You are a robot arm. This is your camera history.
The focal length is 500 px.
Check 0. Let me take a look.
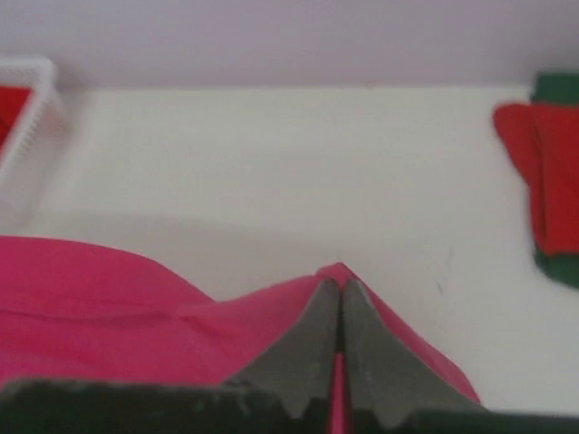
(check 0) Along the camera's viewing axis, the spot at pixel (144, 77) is 30.1 in out.
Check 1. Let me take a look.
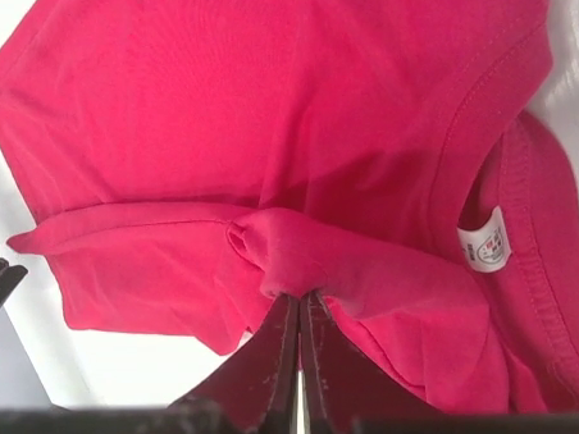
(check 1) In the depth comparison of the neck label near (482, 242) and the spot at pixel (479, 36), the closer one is the spot at pixel (479, 36).
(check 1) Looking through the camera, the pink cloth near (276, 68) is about 10.2 in away.
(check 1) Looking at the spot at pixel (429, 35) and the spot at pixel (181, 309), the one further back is the spot at pixel (181, 309).
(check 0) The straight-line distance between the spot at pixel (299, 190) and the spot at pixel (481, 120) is 9.5 in.
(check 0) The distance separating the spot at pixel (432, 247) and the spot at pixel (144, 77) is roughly 19.8 in.
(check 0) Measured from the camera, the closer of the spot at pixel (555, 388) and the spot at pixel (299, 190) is the spot at pixel (555, 388).
